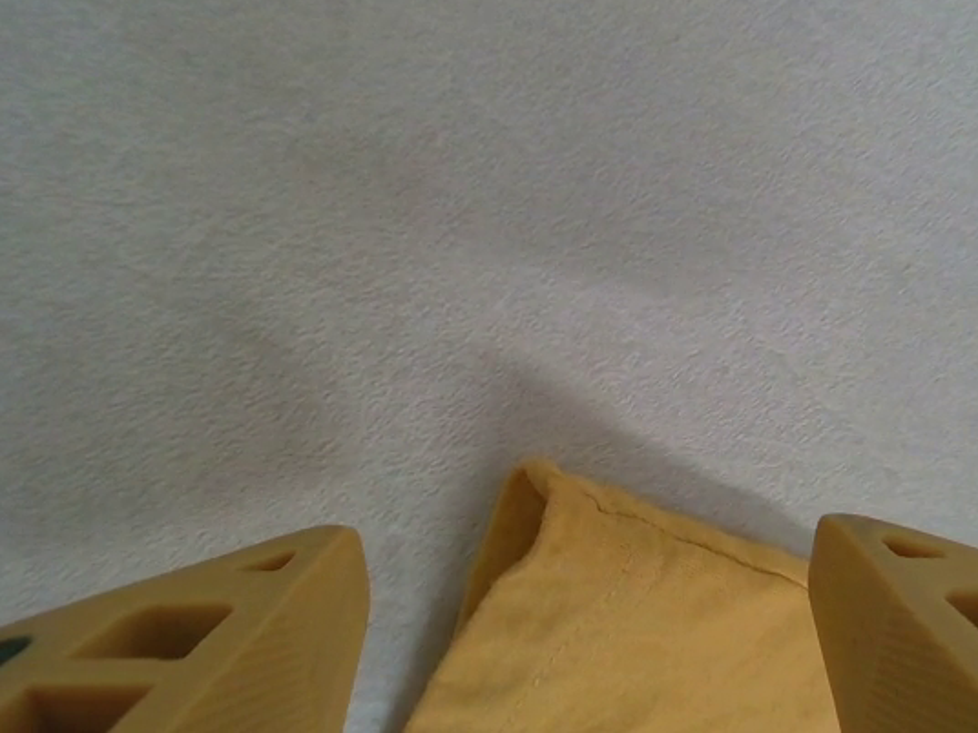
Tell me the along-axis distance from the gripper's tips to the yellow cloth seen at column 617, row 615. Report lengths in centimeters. 1.6
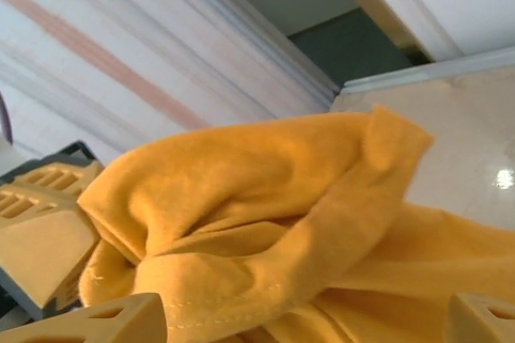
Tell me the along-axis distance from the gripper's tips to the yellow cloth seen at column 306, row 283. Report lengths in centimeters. 2.7
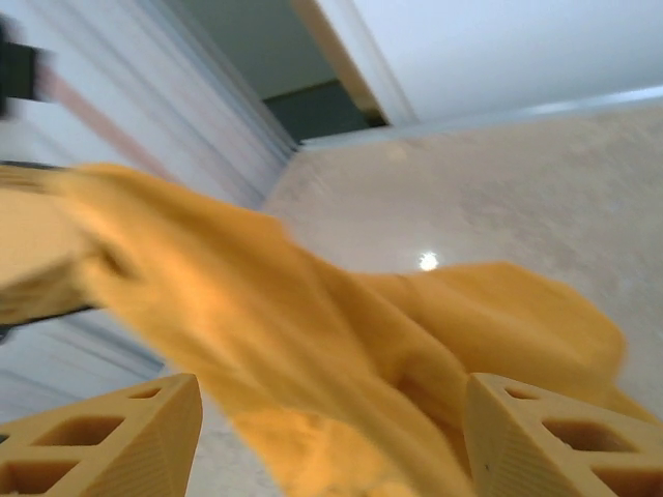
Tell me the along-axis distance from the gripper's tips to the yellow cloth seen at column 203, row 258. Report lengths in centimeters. 4.5
